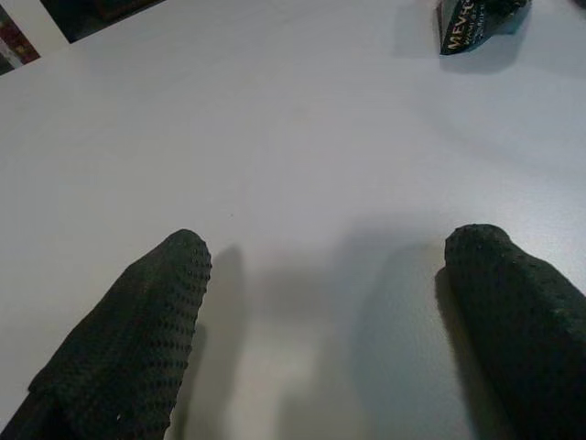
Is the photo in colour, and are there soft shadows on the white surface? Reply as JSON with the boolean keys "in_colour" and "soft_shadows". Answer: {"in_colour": true, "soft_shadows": true}
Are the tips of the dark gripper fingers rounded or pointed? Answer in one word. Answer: Rounded
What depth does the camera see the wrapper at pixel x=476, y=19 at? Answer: 163 millimetres
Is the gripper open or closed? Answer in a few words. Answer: It is open.
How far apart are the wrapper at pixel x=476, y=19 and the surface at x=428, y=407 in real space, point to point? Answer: 161 millimetres
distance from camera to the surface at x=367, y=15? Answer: 217 millimetres
